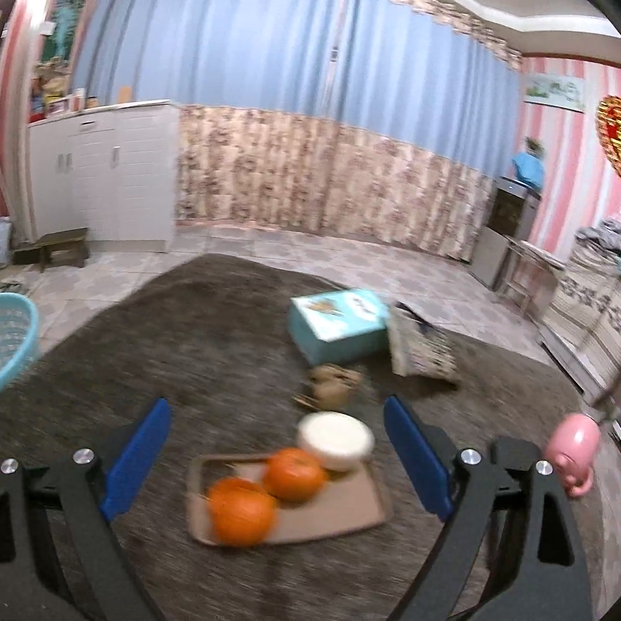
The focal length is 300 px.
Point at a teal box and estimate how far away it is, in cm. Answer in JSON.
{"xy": [337, 326], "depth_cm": 30.7}
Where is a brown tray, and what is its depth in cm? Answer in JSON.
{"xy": [352, 503], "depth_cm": 19.2}
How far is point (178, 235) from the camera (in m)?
1.948
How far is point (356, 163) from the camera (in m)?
2.039
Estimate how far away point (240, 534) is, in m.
0.144
